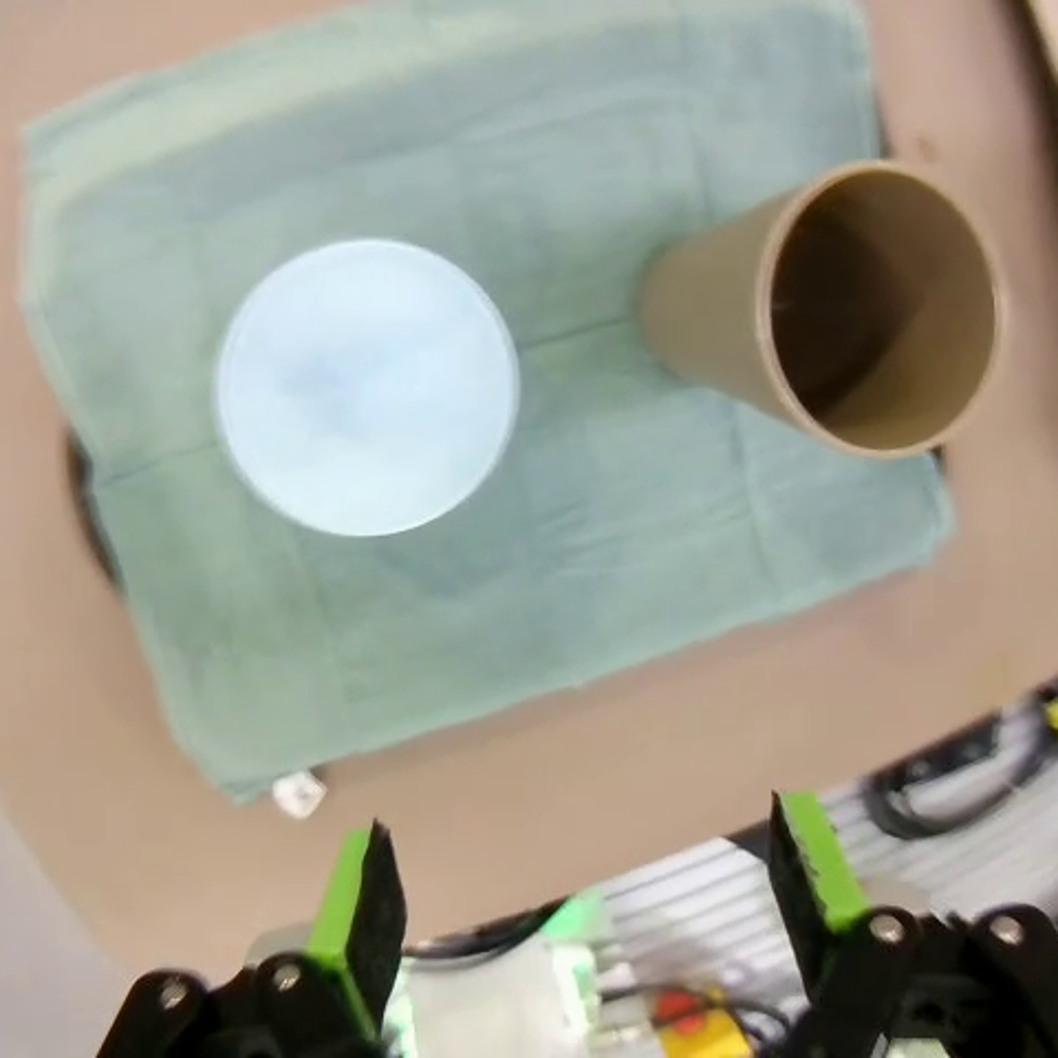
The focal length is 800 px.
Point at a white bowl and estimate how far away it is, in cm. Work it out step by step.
Location: (366, 369)
Edge pixels: (366, 241), (366, 534)
Apparent size = 534 − 241 = 293 px
True size ≈ 11.5 cm
Distance = focal length × true size ÷ apparent size = 800 × 11.5 ÷ 293 = 31.4 cm
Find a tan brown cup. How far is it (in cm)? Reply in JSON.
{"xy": [840, 309], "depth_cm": 30.1}
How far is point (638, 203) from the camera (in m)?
0.341
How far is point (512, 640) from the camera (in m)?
0.384
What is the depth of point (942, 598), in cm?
44.1
